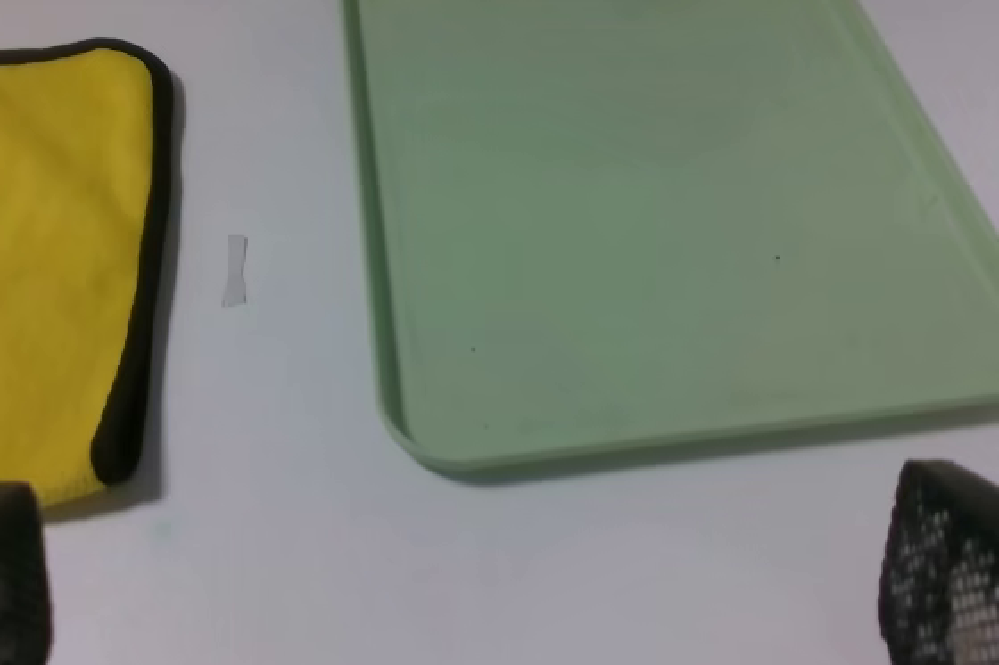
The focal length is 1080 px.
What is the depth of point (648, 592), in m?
0.390
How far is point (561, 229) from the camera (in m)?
0.500
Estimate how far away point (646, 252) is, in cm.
49.0
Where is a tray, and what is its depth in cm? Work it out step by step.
Location: (643, 164)
Opposite edges: (367, 202), (936, 131)
Size in the image = sqrt((936 - 367)^2 + (202 - 131)^2) = 573 px
Physical size: about 27.6 cm
Distance from the camera = focal length * physical size / size in the image = 1080 * 27.6 / 573 = 52.0 cm
